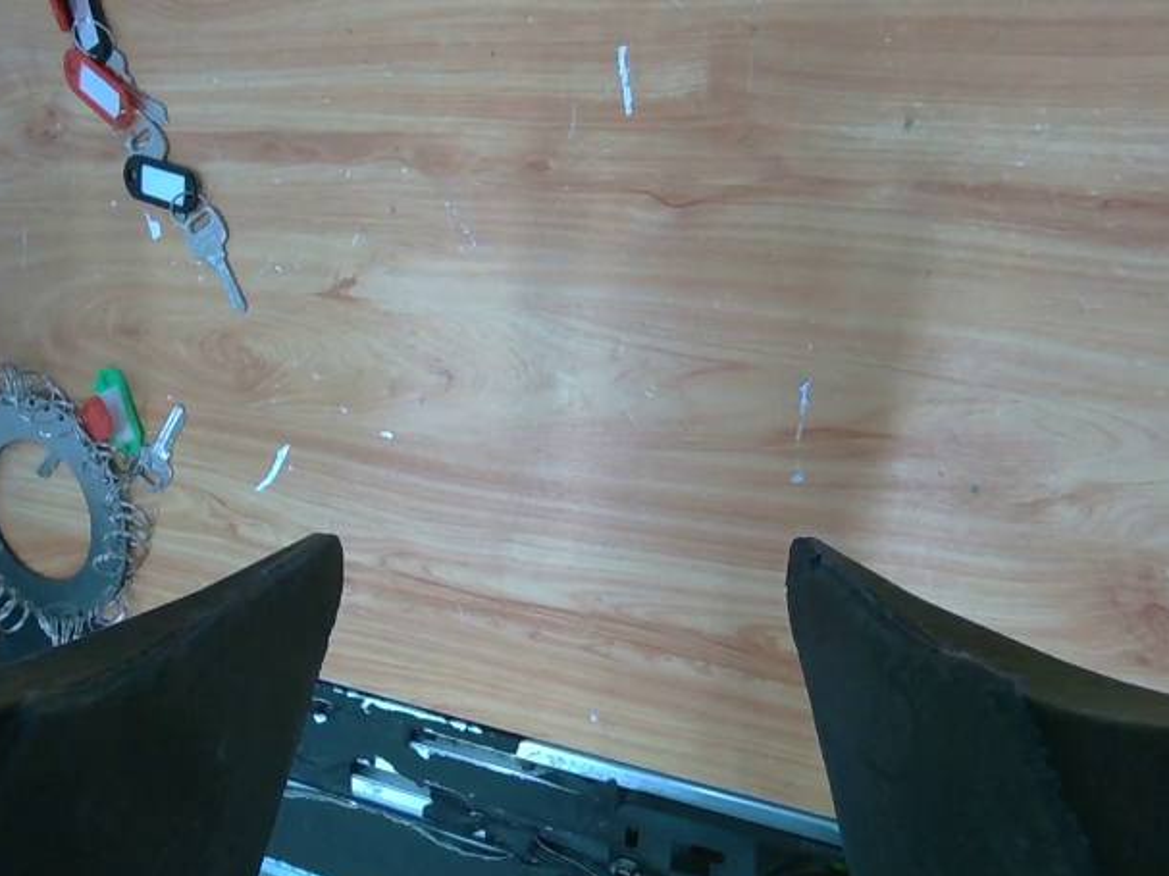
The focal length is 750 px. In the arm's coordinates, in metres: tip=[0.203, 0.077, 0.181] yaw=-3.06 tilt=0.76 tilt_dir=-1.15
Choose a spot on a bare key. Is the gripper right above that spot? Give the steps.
Bare key: at (203, 226)
Going straight down, the gripper lands at: (705, 443)
Offset right in the image ≈ -0.250 m
Offset up in the image ≈ 0.098 m
Image right, in the arm's axes = (cos(yaw), sin(yaw)) = (cos(-3.06), sin(-3.06)) = (-0.997, -0.082)
Image up, in the arm's axes = (-sin(yaw), cos(yaw)) = (0.082, -0.997)
Move = offset right × image right + offset up × image up = -0.250 × (-0.997, -0.082) + 0.098 × (0.082, -0.997) = (0.257, -0.077) m
Goal = tip + move = (0.203, 0.077) + (0.257, -0.077) = (0.460, 0.000) m
Distance to move = √(0.257² + (-0.077)²) = 0.268 m
Lined up (within 0.02 m)? 0.268 ≥ 0.02, so no
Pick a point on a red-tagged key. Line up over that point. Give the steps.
Red-tagged key: at (91, 81)
Going straight down, the gripper lands at: (705, 443)
Offset right in the image ≈ -0.308 m
Offset up in the image ≈ 0.170 m
Image right, in the arm's axes = (cos(yaw), sin(yaw)) = (cos(-3.06), sin(-3.06)) = (-0.997, -0.082)
Image up, in the arm's axes = (-sin(yaw), cos(yaw)) = (0.082, -0.997)
Move = offset right × image right + offset up × image up = -0.308 × (-0.997, -0.082) + 0.170 × (0.082, -0.997) = (0.321, -0.144) m
Goal = tip + move = (0.203, 0.077) + (0.321, -0.144) = (0.524, -0.067) m
Distance to move = √(0.321² + (-0.144)²) = 0.352 m
Lined up already (within 0.02 m)? 0.352 ≥ 0.02, so no
